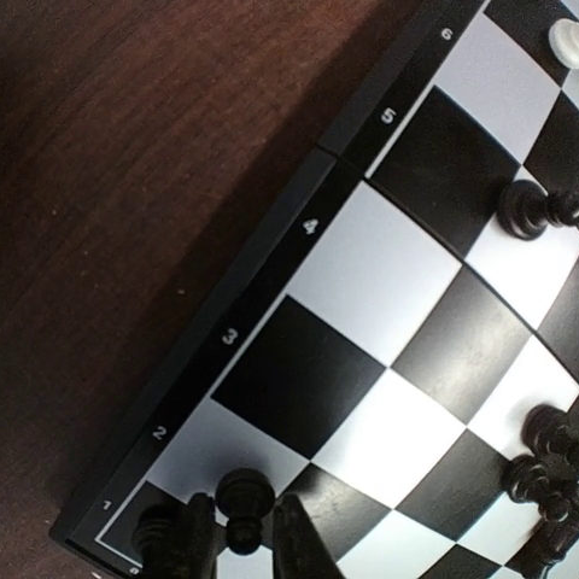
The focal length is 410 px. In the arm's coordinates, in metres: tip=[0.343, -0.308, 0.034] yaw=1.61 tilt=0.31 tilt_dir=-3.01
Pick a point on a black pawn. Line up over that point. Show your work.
Black pawn: at (527, 210)
Spot straight below the gripper: (244, 512)
Error right in the picture ~ 0.067 m
Error up in the picture ~ 0.076 m
Picture right, in the arm's axes = (cos(yaw), sin(yaw)) = (cos(1.61), sin(1.61)) = (-0.039, 0.999)
Picture up, in the arm's axes = (-sin(yaw), cos(yaw)) = (-0.999, -0.039)
Move = error right * picture right + error up * picture up = 0.067 * (-0.039, 0.999) + 0.076 * (-0.999, -0.039) = (-0.079, 0.064) m
Goal = tip + move = (0.343, -0.308) + (-0.079, 0.064) = (0.264, -0.244) m
Distance to move = sqrt((-0.079)**2 + 0.064**2) = 0.102 m
Lined up before moving (within 0.02 m)? 0.102 >= 0.02, so no
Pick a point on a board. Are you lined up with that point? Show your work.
Board: at (372, 352)
Spot straight below the gripper: (244, 512)
Error right in the picture ~ 0.031 m
Error up in the picture ~ 0.041 m
Picture right, in the arm's axes = (cos(yaw), sin(yaw)) = (cos(1.61), sin(1.61)) = (-0.039, 0.999)
Picture up, in the arm's axes = (-sin(yaw), cos(yaw)) = (-0.999, -0.039)
Move = error right * picture right + error up * picture up = 0.031 * (-0.039, 0.999) + 0.041 * (-0.999, -0.039) = (-0.042, 0.029) m
Goal = tip + move = (0.343, -0.308) + (-0.042, 0.029) = (0.301, -0.279) m
Distance to move = sqrt((-0.042)**2 + 0.029**2) = 0.051 m
Lined up (within 0.02 m)? 0.051 >= 0.02, so no
